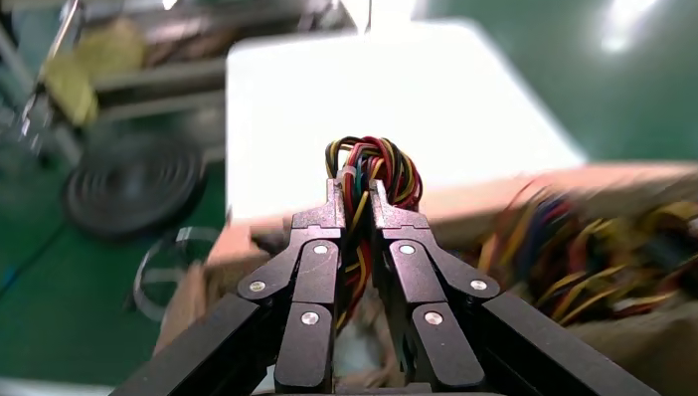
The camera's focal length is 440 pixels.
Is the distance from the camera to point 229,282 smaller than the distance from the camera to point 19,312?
yes
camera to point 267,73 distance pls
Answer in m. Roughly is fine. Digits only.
0.9
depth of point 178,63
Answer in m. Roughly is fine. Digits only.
1.4
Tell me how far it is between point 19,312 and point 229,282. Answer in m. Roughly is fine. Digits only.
1.5
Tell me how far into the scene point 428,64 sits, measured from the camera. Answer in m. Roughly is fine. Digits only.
0.9
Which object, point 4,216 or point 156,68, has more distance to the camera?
point 4,216
